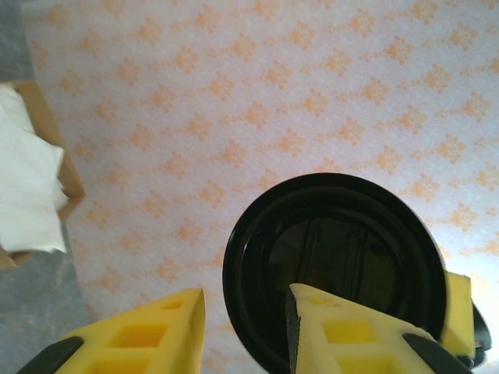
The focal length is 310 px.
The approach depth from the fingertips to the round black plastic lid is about 5.5 centimetres.
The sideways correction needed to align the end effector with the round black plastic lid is 3.0 centimetres to the right.
